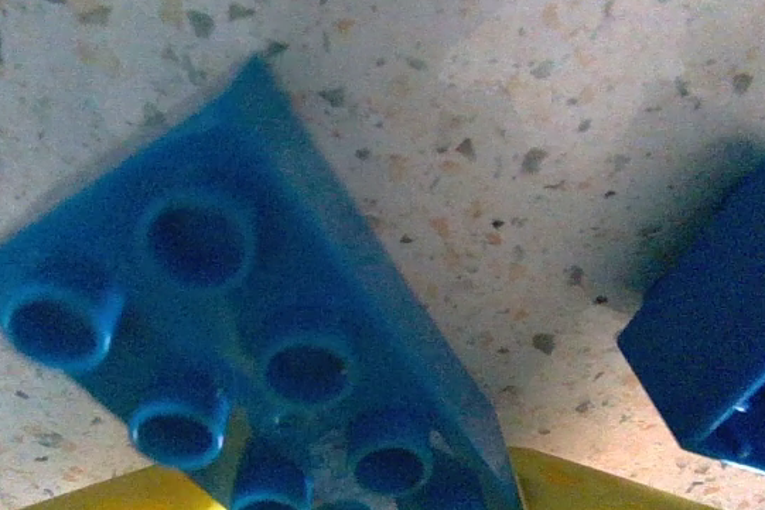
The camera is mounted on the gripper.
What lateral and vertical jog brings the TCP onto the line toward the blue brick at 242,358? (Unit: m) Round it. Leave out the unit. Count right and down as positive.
-0.01, -0.04
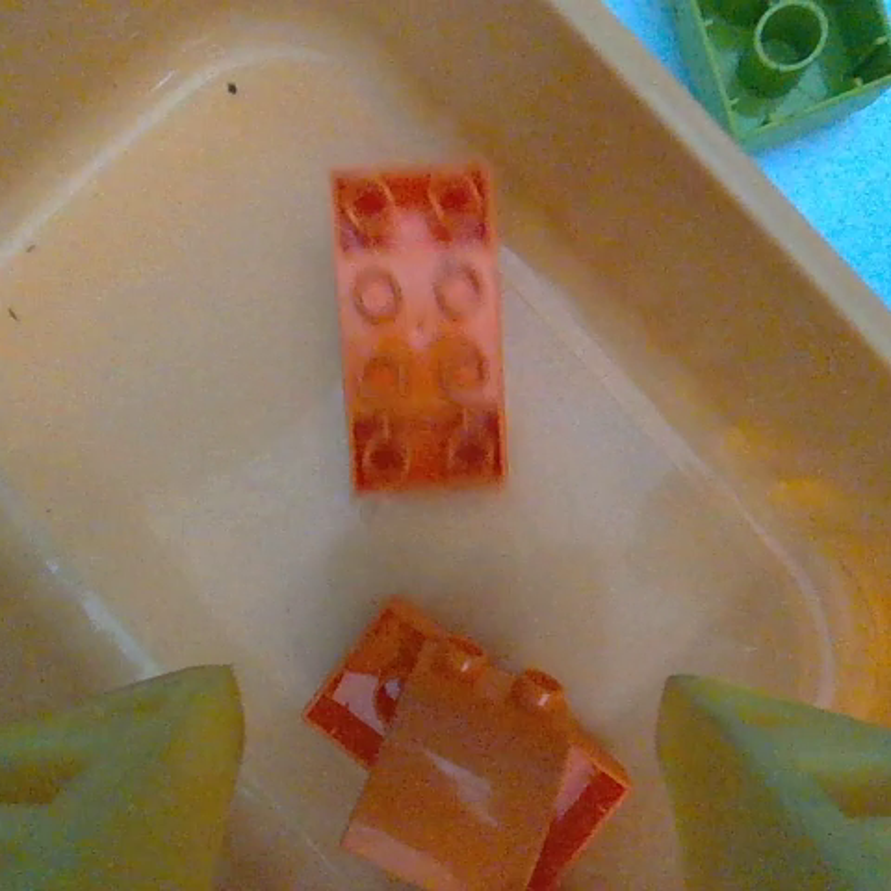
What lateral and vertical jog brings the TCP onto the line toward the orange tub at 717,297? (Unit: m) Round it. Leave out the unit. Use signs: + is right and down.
0.05, -0.04
